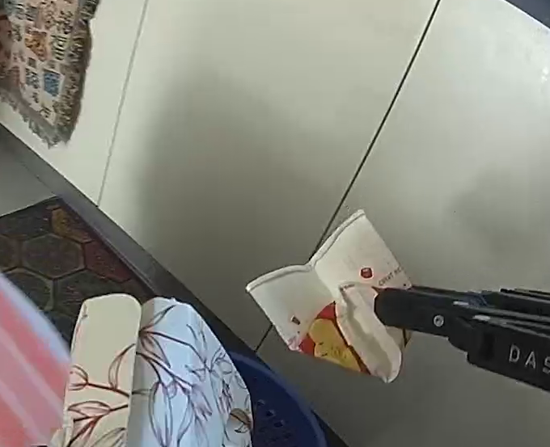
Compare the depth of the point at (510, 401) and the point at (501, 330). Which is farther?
point at (510, 401)

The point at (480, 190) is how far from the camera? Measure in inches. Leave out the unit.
21.5

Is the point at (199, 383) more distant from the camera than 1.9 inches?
Yes.

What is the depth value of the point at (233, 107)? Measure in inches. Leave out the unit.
27.8

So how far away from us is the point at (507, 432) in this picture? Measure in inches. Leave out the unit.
22.5

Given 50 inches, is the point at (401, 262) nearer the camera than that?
Yes.

